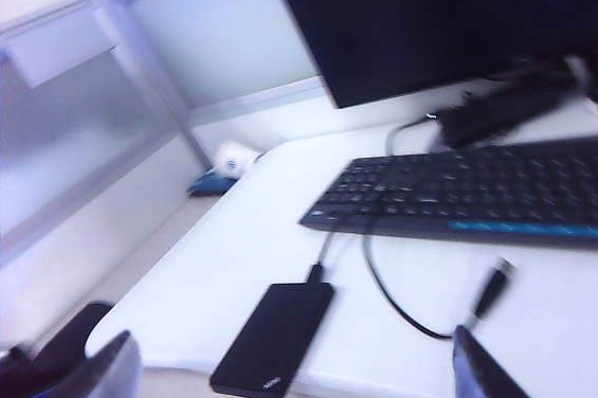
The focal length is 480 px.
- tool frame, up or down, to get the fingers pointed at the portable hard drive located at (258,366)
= down
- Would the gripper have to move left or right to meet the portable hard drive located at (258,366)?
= left
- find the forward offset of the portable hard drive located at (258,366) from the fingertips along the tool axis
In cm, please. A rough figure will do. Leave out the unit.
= 19
